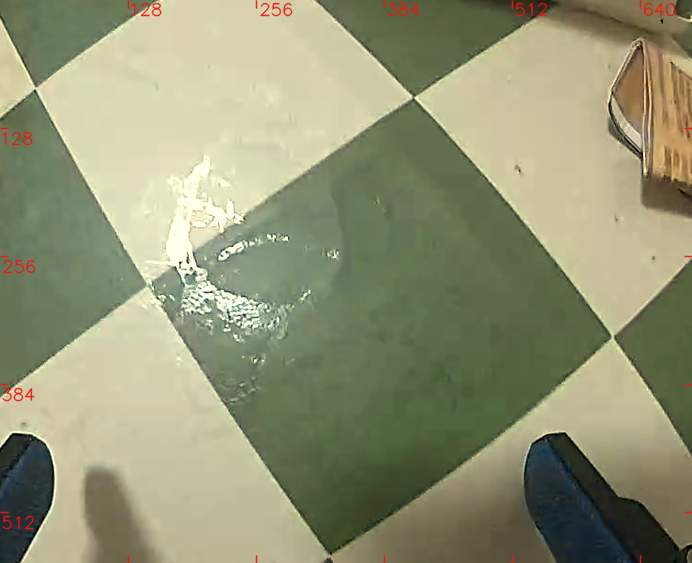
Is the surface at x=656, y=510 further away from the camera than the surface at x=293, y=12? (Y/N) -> N
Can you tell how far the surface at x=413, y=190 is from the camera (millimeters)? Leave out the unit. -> 131
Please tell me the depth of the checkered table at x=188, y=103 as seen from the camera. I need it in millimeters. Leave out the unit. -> 139
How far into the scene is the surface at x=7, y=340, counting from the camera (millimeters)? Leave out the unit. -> 126
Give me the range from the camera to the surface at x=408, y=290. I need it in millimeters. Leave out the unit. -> 125
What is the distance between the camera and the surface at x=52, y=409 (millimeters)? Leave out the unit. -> 122
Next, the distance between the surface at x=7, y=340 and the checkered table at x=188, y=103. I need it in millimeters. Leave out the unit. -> 76
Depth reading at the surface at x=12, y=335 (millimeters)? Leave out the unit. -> 127
